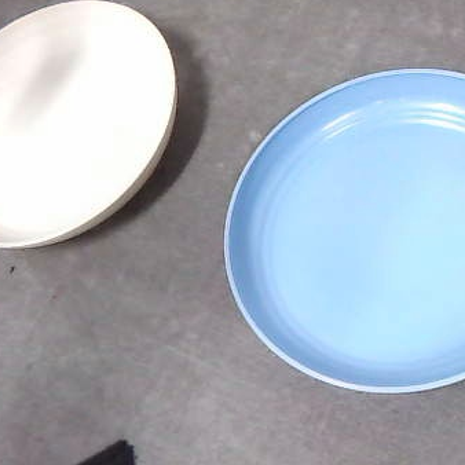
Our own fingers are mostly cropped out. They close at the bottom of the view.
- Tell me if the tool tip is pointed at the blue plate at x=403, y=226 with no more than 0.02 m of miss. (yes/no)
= No.
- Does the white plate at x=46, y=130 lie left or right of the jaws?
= left
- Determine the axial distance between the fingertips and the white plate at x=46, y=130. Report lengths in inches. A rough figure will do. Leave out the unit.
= 14
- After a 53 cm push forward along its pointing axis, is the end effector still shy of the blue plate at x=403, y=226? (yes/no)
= No.
